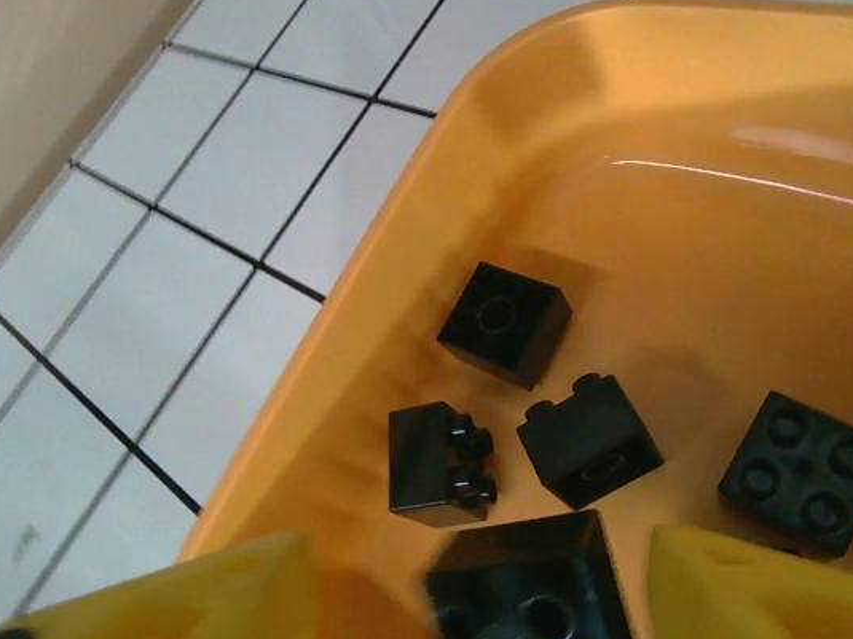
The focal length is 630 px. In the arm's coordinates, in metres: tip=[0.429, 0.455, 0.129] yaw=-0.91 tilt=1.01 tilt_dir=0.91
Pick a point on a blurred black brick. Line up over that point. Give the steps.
Blurred black brick: at (536, 619)
Spot straight below the gripper: (509, 574)
Offset right in the picture: about 0.003 m
Offset up in the picture: about -0.007 m
Picture right, in the arm's axes = (cos(yaw), sin(yaw)) = (cos(-0.91), sin(-0.91)) = (0.614, -0.790)
Picture up, in the arm's axes = (-sin(yaw), cos(yaw)) = (0.790, 0.614)
Move = offset right * picture right + offset up * picture up = 0.003 * (0.614, -0.790) + (-0.007) * (0.790, 0.614) = (-0.004, -0.007) m
Target = tip + move = (0.429, 0.455) + (-0.004, -0.007) = (0.425, 0.448) m
Distance to move = sqrt((-0.004)^2 + (-0.007)^2) = 0.008 m
Lined up before the move (within 0.02 m)? 0.008 < 0.02, so yes
